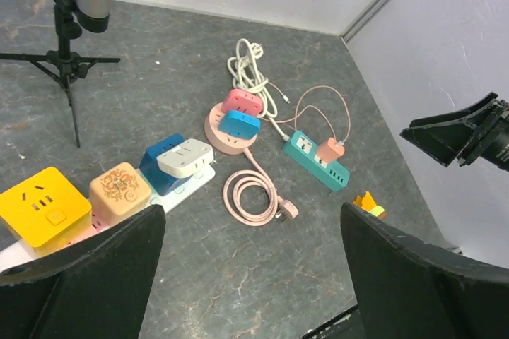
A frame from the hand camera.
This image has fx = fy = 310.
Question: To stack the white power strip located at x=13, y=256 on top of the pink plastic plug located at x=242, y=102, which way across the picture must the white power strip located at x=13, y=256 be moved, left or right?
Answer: Right.

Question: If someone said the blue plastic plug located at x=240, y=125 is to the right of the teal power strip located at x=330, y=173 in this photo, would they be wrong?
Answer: Yes.

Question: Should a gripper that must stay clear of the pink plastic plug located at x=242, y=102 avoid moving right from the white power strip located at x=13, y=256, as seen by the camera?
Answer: Yes.

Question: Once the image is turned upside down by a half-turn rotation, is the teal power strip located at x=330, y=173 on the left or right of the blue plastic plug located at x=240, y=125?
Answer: Left.

